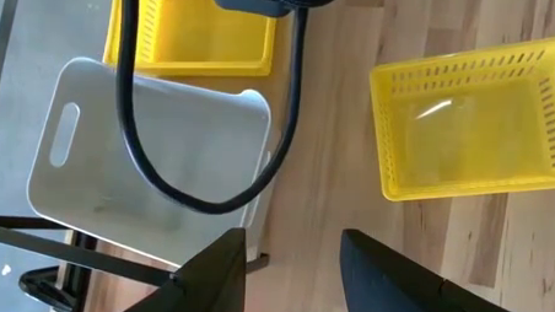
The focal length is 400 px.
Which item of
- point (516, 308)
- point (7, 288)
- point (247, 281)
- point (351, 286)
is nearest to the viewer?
point (351, 286)

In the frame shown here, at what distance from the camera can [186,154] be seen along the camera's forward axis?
1.271ft

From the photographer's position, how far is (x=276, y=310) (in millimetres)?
375

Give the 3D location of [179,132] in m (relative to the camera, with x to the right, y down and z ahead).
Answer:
(-0.096, -0.023, 0.391)

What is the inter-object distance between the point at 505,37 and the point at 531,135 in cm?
9.3

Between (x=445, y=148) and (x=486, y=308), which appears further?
(x=445, y=148)

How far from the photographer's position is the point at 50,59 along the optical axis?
1.38m

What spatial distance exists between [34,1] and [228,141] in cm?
144.9

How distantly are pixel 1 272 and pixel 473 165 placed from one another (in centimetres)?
153.6

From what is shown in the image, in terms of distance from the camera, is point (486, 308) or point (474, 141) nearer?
point (486, 308)

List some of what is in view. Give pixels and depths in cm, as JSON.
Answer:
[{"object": "translucent grey-white basket", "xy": [194, 139], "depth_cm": 38.6}]

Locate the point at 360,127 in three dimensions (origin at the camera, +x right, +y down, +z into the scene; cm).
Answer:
(7.9, -2.7, 38.6)

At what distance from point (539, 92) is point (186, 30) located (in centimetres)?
33.5

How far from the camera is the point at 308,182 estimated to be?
38.9 cm

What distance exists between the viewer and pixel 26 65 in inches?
55.17

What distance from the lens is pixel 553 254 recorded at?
1.083ft

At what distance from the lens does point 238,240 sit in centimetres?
9.4

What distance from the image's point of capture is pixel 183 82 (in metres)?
0.41
